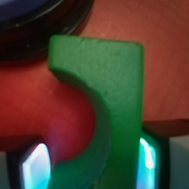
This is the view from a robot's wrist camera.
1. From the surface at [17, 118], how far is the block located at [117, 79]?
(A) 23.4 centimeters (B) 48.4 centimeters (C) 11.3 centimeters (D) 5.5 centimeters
(D) 5.5 centimeters
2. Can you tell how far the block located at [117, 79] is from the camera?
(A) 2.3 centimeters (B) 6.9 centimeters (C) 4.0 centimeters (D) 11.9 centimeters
(C) 4.0 centimeters
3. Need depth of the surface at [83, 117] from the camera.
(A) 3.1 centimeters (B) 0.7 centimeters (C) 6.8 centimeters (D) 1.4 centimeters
(C) 6.8 centimeters
